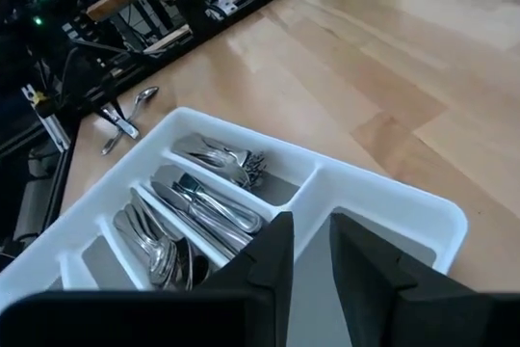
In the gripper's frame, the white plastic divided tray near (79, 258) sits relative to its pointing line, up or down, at 182 mm down.
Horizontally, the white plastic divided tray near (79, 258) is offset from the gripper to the left.
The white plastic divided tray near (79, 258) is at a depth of 390 mm.
